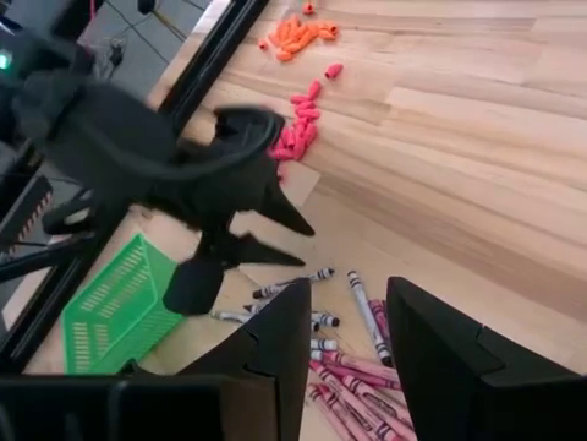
is the robot hand on the right or left of the grey-white crayon near (357, 287) in this shot? Left.
Toward the pink crayon near (368, 366) in the image: is the grey-white crayon near (357, 287) moved up or down? Down.
Which way does the grey-white crayon near (357, 287) have to go in the picture to reach the red crayon near (340, 371)? Up or down? Down.
On which side of the gripper's jaws does the pink crayon near (368, 366) appear in the photo, left or right? Right.
Hey, if I nudge the gripper 0.2 m forward, are the fingertips going to end up short of the red crayon near (340, 371)? No.
Will the fingertips go beyond the grey-white crayon near (357, 287) if the gripper is pushed forward 0.4 m? Yes.
